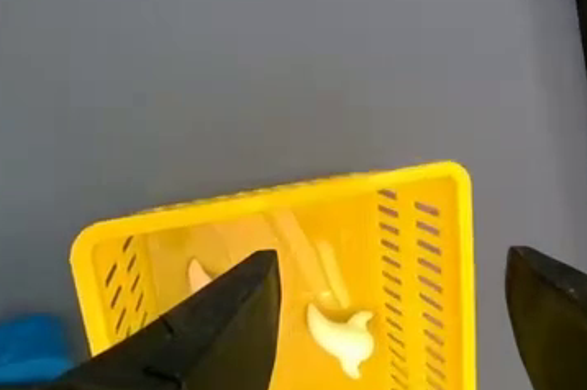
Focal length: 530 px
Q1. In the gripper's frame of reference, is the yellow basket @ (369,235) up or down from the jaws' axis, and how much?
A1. down by 39 millimeters

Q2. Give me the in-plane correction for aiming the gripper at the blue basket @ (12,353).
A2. left by 99 millimeters, down by 36 millimeters

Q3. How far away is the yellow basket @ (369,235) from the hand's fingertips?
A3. 109 millimeters

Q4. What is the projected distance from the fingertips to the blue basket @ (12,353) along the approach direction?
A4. 22 millimeters

